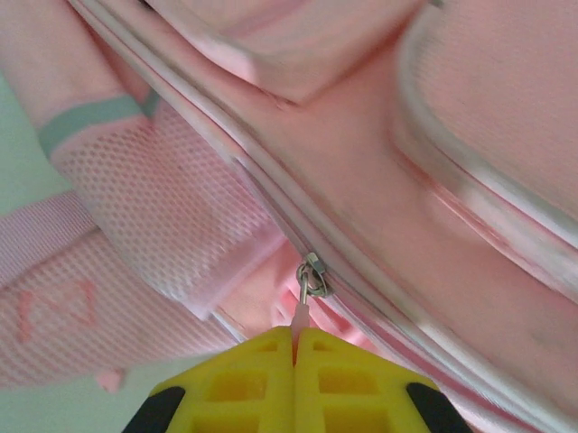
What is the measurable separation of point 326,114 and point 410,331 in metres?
0.07

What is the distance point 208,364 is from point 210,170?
8.7cm

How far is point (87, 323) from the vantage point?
5.93 inches

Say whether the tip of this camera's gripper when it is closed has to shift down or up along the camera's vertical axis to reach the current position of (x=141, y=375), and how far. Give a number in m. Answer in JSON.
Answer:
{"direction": "down", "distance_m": 0.038}

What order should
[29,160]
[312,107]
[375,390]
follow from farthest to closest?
[29,160] > [312,107] > [375,390]

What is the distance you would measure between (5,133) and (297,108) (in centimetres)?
16.1

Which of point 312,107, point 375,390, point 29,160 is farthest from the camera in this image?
point 29,160

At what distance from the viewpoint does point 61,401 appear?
159mm

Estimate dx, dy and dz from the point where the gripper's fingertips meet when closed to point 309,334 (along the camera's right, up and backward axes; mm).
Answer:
(3, 6, 7)

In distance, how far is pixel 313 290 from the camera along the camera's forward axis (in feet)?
0.35

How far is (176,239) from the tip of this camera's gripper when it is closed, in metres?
0.06

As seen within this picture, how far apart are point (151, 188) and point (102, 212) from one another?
0.02 metres

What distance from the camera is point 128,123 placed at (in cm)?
14.2

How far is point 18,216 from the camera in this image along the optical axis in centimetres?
15.8

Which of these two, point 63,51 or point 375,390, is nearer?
point 375,390

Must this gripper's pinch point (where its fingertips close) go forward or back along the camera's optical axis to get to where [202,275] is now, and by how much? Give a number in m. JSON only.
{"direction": "forward", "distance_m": 0.037}

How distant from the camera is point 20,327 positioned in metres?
0.15

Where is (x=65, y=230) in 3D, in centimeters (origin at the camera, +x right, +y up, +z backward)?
(-10.0, -0.6, -15.7)

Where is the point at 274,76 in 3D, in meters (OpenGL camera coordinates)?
(-0.005, 0.046, -0.116)

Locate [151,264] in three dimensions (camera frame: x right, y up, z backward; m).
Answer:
(-0.051, -0.018, -0.131)

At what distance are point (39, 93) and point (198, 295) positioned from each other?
105mm

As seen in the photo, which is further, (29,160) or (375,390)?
(29,160)

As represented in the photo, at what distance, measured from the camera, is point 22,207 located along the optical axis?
16.4 centimetres

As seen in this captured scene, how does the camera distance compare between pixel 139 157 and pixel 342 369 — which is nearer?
pixel 342 369

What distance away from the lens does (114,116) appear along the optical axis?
14.0cm

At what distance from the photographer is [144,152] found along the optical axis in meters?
0.14

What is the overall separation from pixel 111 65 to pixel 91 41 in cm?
1.3
